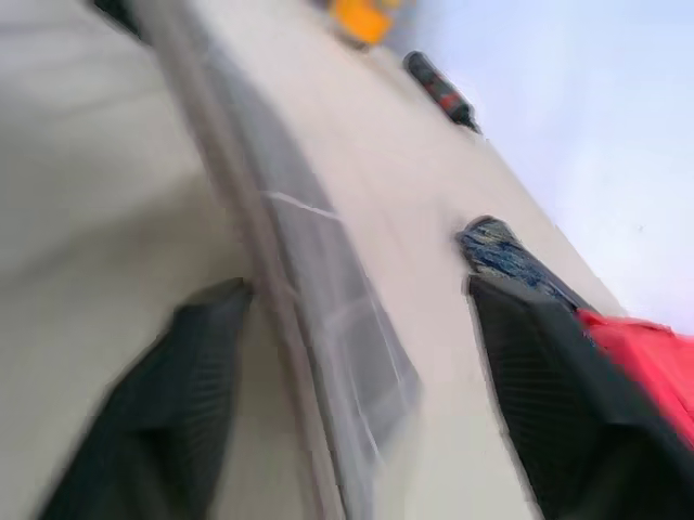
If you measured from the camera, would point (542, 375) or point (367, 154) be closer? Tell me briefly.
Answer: Point (542, 375), by the look of it.
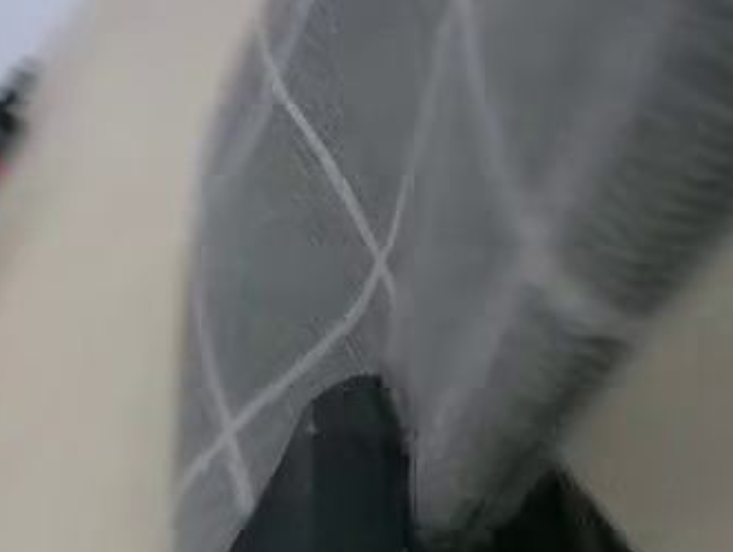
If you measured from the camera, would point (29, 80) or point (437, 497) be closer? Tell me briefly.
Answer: Point (437, 497), by the look of it.
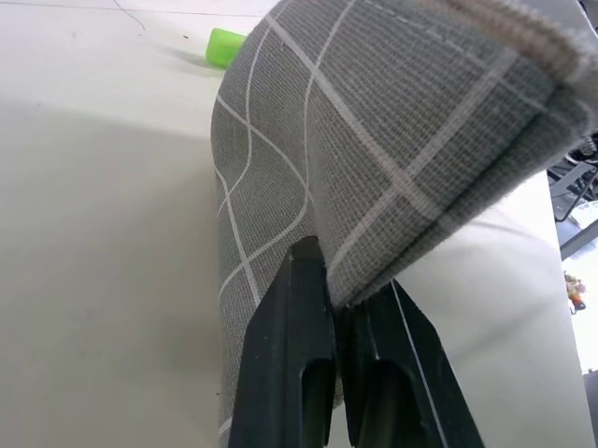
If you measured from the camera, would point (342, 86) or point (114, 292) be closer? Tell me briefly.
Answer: Point (342, 86), by the look of it.
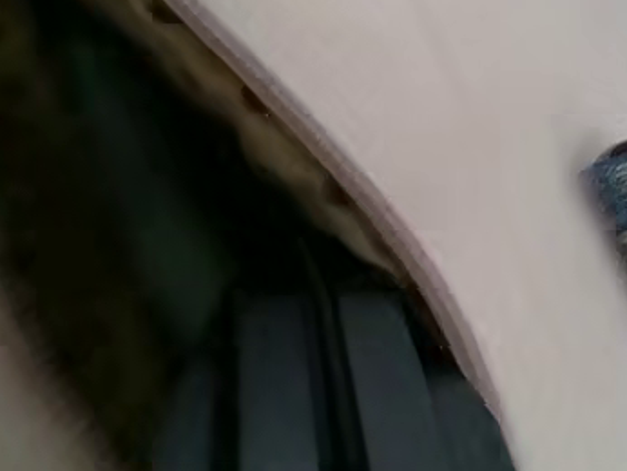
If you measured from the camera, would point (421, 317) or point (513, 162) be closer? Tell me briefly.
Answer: Point (421, 317), by the look of it.
